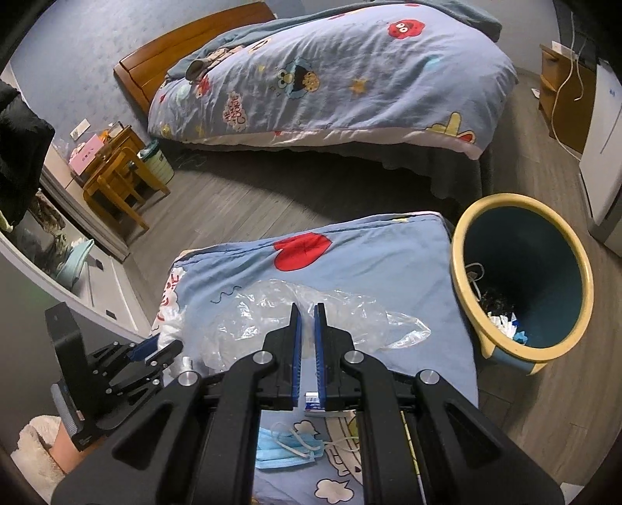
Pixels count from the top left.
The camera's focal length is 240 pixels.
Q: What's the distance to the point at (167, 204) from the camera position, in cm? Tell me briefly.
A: The camera sees the point at (167, 204) at a depth of 117.4 cm.
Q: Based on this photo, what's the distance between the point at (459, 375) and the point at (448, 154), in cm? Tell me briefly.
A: The point at (459, 375) and the point at (448, 154) sit about 40.9 cm from each other.
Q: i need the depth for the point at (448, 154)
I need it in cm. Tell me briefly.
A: Measured from the camera, the point at (448, 154) is 39.7 cm away.
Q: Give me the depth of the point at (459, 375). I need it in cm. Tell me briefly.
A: The camera is separated from the point at (459, 375) by 20.7 cm.
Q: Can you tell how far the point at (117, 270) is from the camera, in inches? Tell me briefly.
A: The point at (117, 270) appears at a camera distance of 35.0 in.
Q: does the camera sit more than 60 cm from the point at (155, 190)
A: yes
